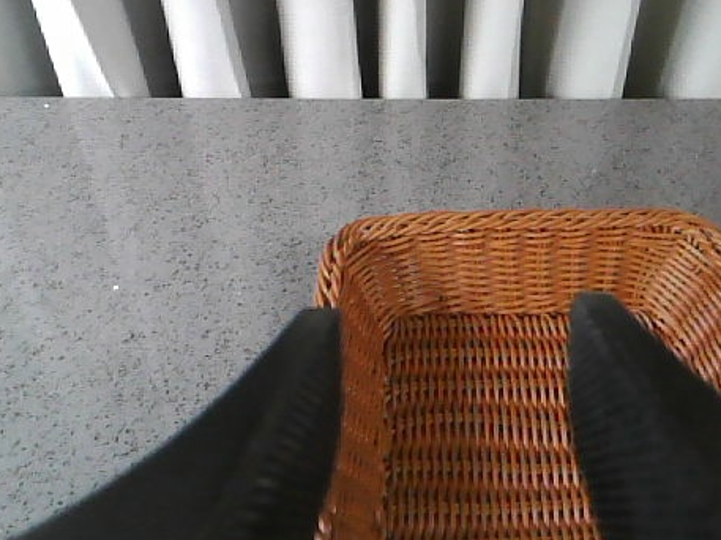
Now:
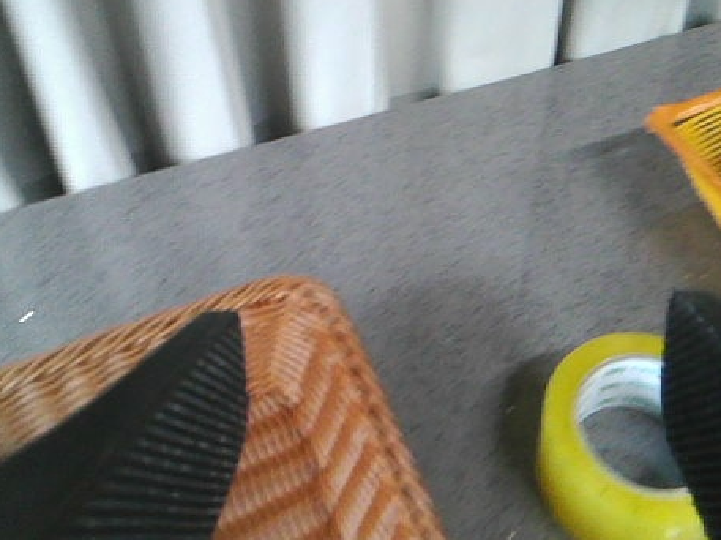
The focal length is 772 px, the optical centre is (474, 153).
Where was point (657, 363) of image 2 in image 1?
out of view
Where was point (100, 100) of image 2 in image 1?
[520, 25]
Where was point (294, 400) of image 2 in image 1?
[666, 328]
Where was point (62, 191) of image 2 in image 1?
[458, 100]
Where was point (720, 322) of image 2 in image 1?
on the gripper
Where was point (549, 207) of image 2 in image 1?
out of view
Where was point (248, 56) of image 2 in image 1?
[647, 16]
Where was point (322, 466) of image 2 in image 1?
hidden
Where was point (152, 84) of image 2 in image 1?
[563, 22]
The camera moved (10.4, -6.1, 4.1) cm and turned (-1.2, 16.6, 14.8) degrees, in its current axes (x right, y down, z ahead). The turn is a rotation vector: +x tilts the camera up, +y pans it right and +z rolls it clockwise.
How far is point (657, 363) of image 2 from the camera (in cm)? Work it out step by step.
In image 1: out of view, so can't triangulate
Depth ≈ 44.2 cm
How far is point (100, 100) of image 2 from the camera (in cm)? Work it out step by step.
In image 1: (520, 25)
Lens distortion: small
Corrected for the turn = (520, 25) rotated by (1.2, -16.6, -14.8) degrees = (257, 26)
Shift in x = 257 - 100 = 157 px
Pixels from centre = 257 - 474 = -217 px
Depth = (focal length × move right - pixels from centre × move ahead) / shift = (772 × 10.4 - (-217) × 4.1) / 157 = (8028.8 - (-889.7)) / 157 = 8918.5 / 157 = 56.8 cm
